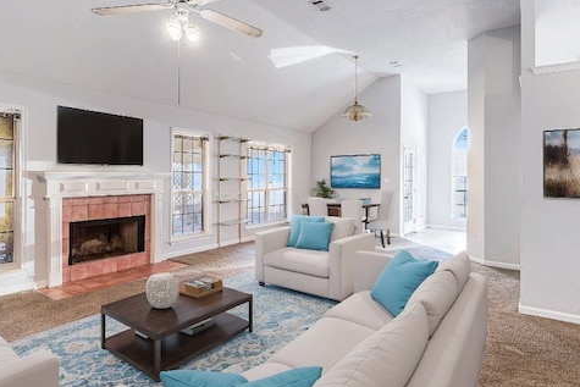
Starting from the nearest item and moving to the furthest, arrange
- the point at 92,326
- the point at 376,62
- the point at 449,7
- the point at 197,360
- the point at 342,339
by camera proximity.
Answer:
the point at 342,339, the point at 197,360, the point at 92,326, the point at 449,7, the point at 376,62

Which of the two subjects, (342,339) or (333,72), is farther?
(333,72)

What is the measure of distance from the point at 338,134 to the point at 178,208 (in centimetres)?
453

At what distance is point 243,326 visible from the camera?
119 inches

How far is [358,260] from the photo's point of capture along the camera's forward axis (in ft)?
10.8

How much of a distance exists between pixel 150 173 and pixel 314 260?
9.42 feet

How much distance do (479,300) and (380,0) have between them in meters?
3.66

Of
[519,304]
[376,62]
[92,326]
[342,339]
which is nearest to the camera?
[342,339]

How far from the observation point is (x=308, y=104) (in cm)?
786

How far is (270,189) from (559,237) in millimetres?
5602

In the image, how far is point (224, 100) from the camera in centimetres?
620

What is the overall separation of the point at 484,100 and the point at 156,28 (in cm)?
482

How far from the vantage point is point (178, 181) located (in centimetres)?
611

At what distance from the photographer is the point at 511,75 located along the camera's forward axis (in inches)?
213

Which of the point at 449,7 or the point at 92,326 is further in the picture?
the point at 449,7

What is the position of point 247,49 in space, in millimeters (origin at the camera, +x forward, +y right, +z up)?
(5184, -645, 2152)

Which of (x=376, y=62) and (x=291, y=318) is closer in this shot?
(x=291, y=318)

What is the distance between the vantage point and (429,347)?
5.00 feet

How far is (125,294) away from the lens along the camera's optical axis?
4.07m

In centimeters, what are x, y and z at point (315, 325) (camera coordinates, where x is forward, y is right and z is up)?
(238, 16, -84)

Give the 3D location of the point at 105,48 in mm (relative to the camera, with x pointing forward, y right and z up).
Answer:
(4067, -2219, 1746)

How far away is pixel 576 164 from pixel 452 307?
2.49 m

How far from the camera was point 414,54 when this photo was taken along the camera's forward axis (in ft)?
21.2
